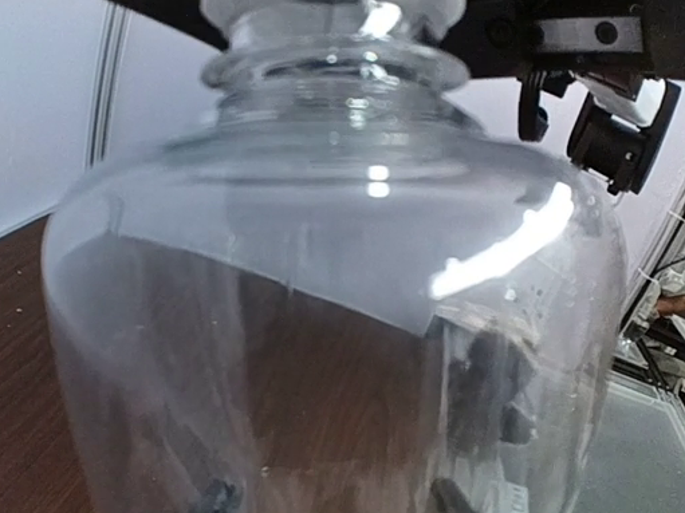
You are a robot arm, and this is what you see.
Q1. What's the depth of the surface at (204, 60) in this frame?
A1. 684 mm

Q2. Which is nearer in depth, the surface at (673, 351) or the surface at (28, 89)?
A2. The surface at (28, 89)

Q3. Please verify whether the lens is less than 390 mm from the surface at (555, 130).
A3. Nope

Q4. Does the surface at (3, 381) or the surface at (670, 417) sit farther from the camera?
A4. The surface at (670, 417)

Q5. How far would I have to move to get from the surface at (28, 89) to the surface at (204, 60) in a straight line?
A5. 295 mm

